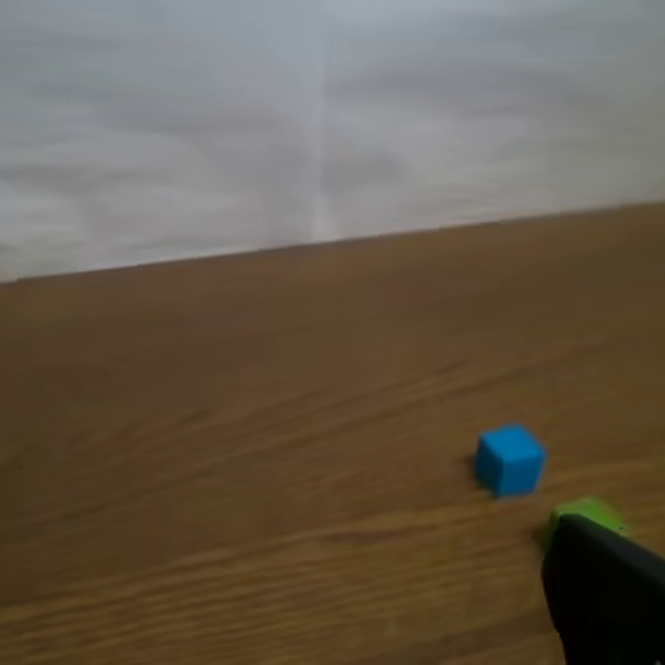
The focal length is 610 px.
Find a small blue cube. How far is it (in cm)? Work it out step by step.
Pixel: (511, 456)
Opposite edges: (509, 426), (509, 494)
Span in the image = 494 - 426 = 68 px
Physical span ~ 3.8 cm
Depth = focal length * physical span / span in the image = 610 * 3.8 / 68 = 34.1 cm
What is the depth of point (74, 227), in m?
0.61
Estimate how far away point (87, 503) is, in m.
0.35
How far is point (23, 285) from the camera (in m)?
0.60
